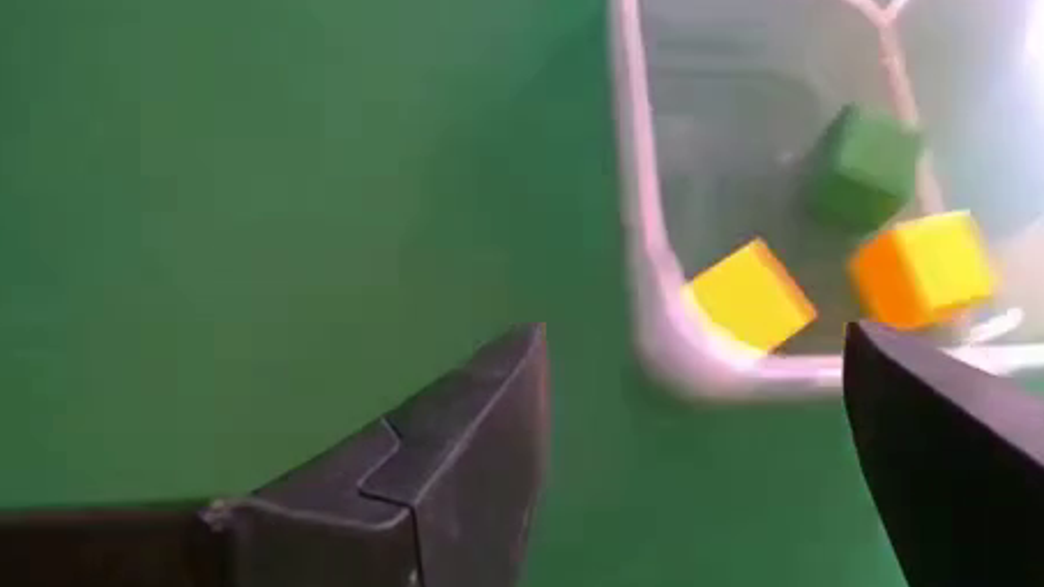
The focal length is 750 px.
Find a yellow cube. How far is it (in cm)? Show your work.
Pixel: (745, 291)
Edge pixels: (722, 260), (782, 339)
Span in the image = √((782 - 722)² + (339 - 260)²) = 99 px
Actual span ≈ 2.9 cm
Depth = focal length × actual span / span in the image = 750 × 2.9 / 99 = 22.0 cm
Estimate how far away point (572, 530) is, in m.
0.22
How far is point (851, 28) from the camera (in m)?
0.32
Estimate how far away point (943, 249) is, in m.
0.24
